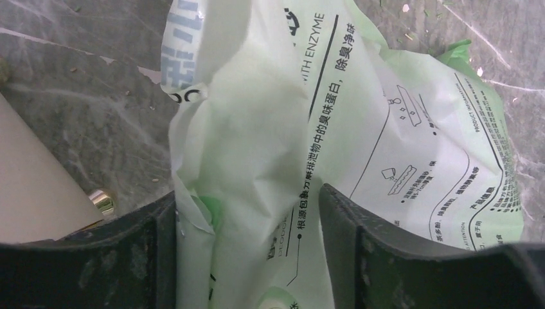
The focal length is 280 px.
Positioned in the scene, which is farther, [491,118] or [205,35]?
[491,118]

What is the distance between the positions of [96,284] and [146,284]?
2.7cm

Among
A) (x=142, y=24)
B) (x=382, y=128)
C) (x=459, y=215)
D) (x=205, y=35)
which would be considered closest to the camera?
(x=205, y=35)

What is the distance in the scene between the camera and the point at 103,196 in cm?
21.1

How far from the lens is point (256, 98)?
97 mm

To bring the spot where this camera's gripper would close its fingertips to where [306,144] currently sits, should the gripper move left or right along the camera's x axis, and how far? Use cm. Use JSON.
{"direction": "right", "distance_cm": 2.0}

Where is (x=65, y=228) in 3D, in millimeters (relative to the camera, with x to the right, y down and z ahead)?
(-85, 30, 113)

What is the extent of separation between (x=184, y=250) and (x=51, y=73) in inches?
8.02

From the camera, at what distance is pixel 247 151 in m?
0.100

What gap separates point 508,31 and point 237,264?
328mm

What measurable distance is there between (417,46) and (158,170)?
0.834 ft

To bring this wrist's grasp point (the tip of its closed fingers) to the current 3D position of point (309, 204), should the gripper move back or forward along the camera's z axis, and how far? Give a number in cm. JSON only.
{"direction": "back", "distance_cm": 2.1}

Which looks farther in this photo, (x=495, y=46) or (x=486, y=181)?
(x=495, y=46)

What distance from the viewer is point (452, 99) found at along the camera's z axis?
148 mm

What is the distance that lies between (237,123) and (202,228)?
4.0 cm

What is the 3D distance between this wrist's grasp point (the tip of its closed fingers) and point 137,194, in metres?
0.131

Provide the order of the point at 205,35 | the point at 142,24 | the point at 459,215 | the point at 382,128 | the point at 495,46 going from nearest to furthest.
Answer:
the point at 205,35
the point at 382,128
the point at 459,215
the point at 142,24
the point at 495,46

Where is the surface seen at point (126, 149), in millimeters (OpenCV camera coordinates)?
(-118, -5, 225)

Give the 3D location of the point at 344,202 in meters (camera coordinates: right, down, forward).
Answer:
(0.030, 0.019, 0.113)

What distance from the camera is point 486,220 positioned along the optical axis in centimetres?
15.1

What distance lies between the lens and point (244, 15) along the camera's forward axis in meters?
0.092

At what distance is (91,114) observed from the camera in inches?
8.65

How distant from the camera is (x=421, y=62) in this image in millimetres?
153

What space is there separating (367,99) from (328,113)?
0.018m

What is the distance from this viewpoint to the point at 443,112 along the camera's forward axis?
0.144 meters

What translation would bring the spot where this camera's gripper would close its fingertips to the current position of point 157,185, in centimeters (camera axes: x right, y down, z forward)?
(-8.8, 0.7, 8.0)

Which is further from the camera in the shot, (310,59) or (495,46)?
(495,46)
